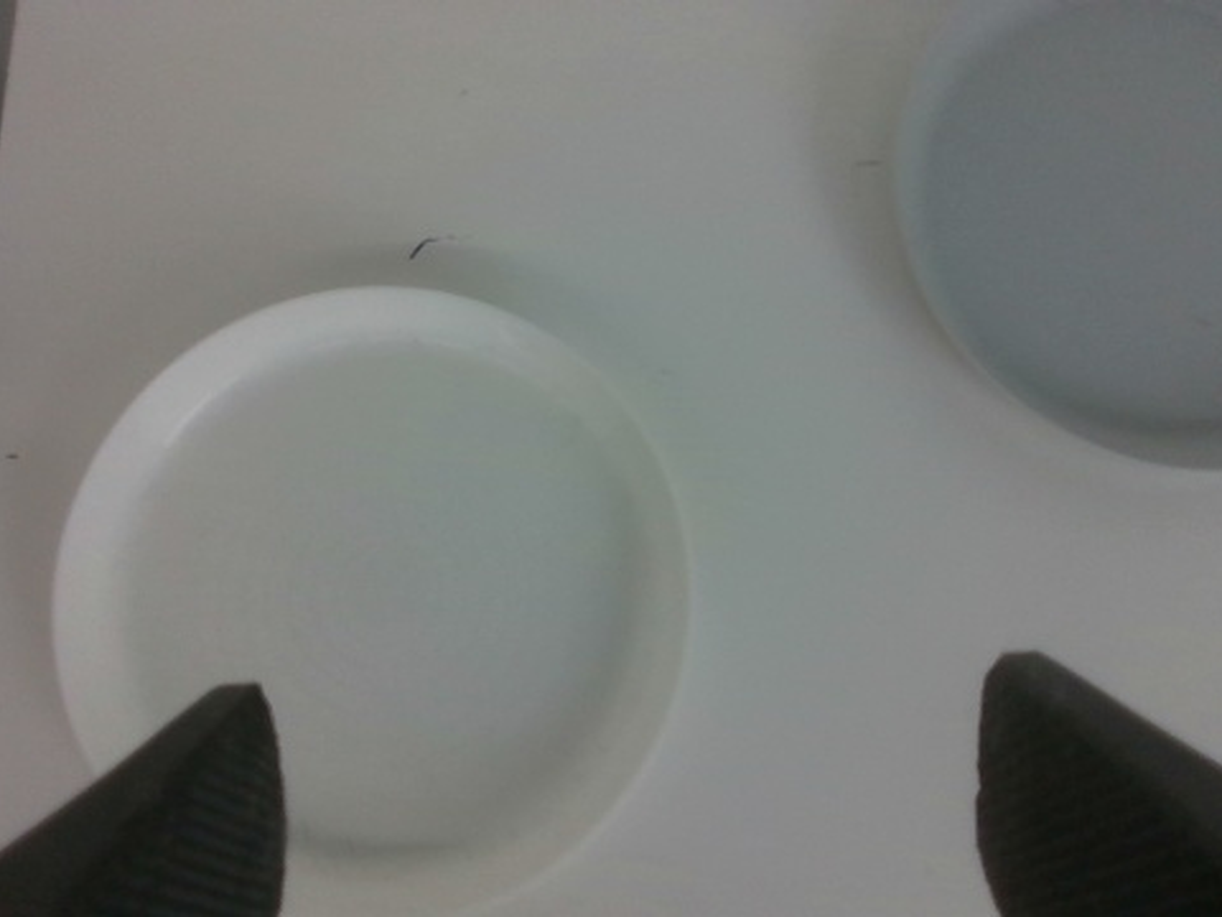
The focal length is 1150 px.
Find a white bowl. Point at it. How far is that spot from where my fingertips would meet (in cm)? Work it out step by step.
Where the fingertips would meet: at (649, 741), depth ≈ 11.9 cm
White bowl: at (378, 566), depth ≈ 35.8 cm
Forward = object depth - fingertip depth = 35.8 - 11.9 = 23.9 cm
Right of the fingertips ≈ -7.7 cm
Down from the fingertips ≈ 0.3 cm
Straight-line distance = √(forward² + right² + down²) = √(23.9² + (-7.7)² + 0.3²) = 25.1 cm
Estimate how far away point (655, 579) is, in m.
0.359
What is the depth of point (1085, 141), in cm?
39.8
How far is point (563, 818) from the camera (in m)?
0.342
